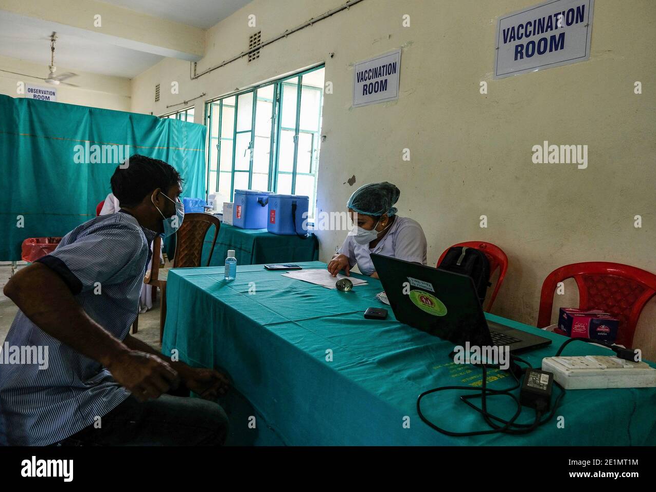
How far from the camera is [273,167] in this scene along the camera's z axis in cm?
479

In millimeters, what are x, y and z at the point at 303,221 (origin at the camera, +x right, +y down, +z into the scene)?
(-231, -228, 3915)

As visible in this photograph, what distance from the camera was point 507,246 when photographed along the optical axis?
2456 millimetres

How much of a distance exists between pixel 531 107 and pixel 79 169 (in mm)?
4961

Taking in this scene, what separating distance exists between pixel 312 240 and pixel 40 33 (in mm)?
6223

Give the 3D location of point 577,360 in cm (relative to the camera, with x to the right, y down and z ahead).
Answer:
(63, 29, 106)

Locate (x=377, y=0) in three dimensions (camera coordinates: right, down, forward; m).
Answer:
(0.39, -1.90, 3.25)

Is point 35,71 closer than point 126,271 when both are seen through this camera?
No

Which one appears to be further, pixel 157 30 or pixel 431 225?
pixel 157 30

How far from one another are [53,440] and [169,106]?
730 centimetres

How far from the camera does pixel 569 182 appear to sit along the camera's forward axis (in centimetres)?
214

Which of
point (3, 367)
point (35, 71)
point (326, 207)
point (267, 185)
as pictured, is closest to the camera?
point (3, 367)

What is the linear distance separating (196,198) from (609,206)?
16.8ft

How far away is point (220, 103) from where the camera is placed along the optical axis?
585 cm

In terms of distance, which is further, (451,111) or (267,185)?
(267,185)

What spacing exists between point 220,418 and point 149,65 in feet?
28.9

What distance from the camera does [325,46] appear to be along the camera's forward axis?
3809 millimetres

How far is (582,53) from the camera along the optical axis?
2.07 m

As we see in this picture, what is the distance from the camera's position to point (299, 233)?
389 centimetres

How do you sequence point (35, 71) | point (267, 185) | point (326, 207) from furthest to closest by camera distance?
point (35, 71) → point (267, 185) → point (326, 207)

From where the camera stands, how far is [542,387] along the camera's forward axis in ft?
2.96

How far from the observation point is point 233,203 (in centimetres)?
424

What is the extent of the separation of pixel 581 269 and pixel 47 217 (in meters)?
5.37
